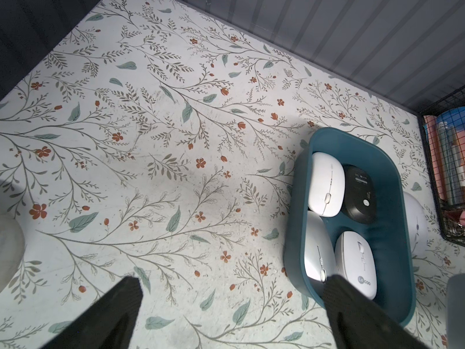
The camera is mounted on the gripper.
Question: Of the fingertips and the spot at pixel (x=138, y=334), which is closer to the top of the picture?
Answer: The fingertips

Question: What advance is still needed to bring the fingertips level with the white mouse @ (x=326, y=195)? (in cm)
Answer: 20.2 cm

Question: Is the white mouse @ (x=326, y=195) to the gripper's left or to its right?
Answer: Right

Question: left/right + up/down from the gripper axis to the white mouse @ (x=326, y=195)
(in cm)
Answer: Right by 15.4 cm; down by 8.2 cm

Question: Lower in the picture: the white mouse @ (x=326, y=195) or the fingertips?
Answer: The fingertips

